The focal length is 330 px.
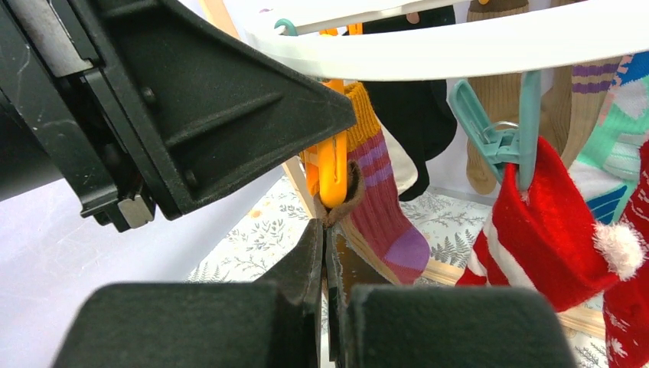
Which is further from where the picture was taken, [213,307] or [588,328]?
[588,328]

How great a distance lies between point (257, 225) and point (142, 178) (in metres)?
0.667

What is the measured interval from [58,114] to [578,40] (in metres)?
0.147

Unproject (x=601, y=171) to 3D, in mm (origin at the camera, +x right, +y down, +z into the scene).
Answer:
(293, -18, 350)

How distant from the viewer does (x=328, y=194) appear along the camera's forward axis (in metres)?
0.158

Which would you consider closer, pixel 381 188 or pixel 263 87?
pixel 263 87

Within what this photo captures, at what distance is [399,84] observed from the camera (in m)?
0.406

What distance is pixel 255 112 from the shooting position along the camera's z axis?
125 mm

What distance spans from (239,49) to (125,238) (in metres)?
0.660

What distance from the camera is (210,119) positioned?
0.117 m

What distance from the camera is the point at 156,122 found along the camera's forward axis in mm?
108

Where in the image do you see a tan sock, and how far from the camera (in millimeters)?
(346, 201), 167 millimeters

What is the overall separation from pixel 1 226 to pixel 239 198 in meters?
0.433

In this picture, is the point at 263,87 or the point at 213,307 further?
the point at 263,87

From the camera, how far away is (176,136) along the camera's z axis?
0.360ft

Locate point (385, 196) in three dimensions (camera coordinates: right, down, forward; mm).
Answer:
(48, 7, 279)

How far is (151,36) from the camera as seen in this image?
0.103 meters

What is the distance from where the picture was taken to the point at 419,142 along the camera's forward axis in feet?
1.534
